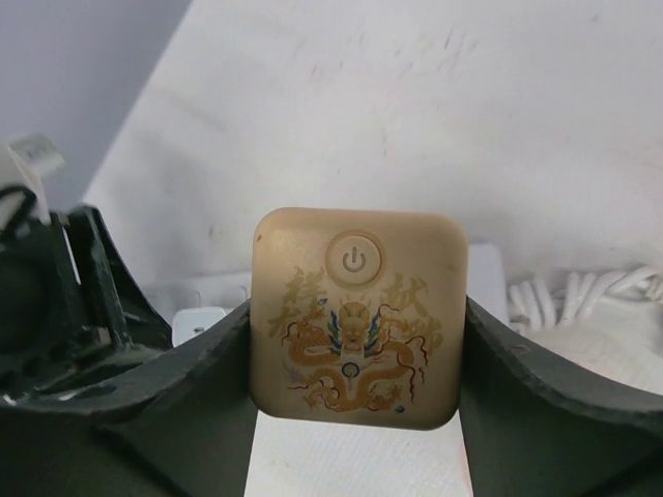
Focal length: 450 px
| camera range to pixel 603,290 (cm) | 26 |
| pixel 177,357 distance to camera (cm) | 10 |
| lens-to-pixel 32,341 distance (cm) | 26 |
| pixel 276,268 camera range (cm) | 11 |
